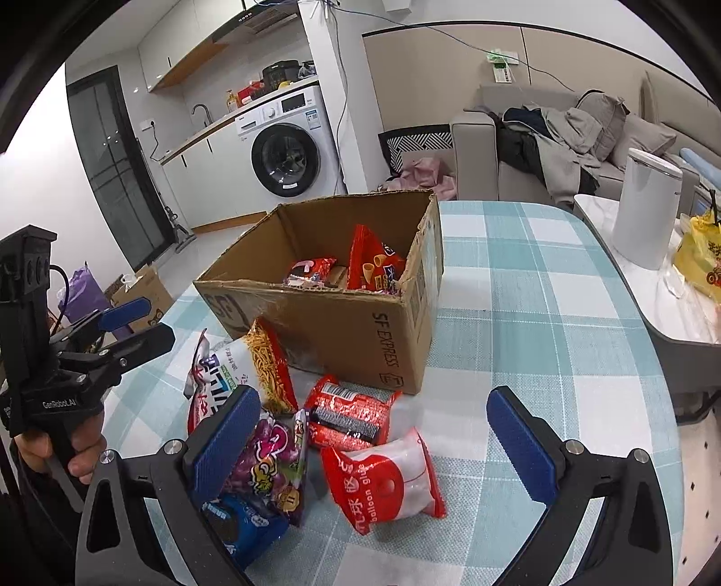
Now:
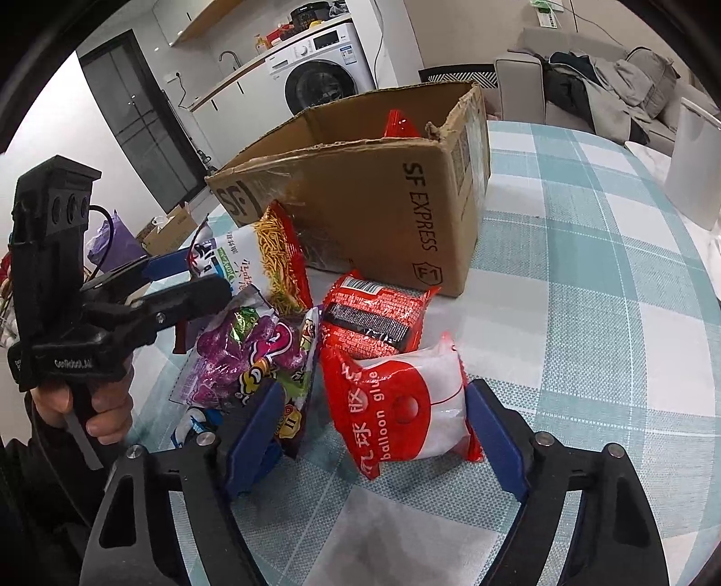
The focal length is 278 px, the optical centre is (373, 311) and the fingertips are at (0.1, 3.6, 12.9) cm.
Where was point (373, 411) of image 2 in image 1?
[363, 490]
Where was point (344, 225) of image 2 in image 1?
[322, 344]
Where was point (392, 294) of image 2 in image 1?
[364, 400]
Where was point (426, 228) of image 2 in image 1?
[390, 353]
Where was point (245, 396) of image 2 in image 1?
[256, 483]
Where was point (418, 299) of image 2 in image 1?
[385, 405]
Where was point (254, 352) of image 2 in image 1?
[259, 449]
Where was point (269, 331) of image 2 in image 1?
[267, 431]
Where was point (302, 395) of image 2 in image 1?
[298, 477]
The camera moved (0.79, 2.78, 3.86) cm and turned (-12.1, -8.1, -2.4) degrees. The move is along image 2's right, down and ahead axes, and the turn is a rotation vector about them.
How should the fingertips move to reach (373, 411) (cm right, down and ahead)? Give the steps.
Match in image 1: (363, 490)
Lens distortion: too large to triangulate
Depth by eye ≈ 9.3 cm
Right of the camera ≈ 0.0 cm
Down from the camera ≈ 3.5 cm
Offset = (right, down, depth) - fingertips = (0.0, 3.5, 9.3) - (0.1, 3.6, 12.9) = (-0.1, -0.1, -3.6) cm
Between the fingers? maybe
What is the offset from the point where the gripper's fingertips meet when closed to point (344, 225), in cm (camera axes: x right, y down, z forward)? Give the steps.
Match in image 1: (322, 344)
Lens distortion: small
Corrected for the turn = (322, 344) rotated by (12.1, 8.1, 2.4) degrees = (362, 284)
Shift in y = 284 - 225 = 59 px
Pixels from centre = 284 - 311 = -27 px
Depth = (focal length · move down - pixels from centre · move ahead) / shift = (278 · 2.78 - (-27) · 3.86) / 59 = (772.84 - (-104.22)) / 59 = 877.06 / 59 = 14.9 cm
Right of the camera ≈ -1.6 cm
Down from the camera ≈ -4.8 cm
Offset = (right, down, depth) - fingertips = (-1.6, -4.8, 14.9) - (0.1, 3.6, 12.9) = (-1.7, -8.4, 2.0) cm
Between the fingers? no
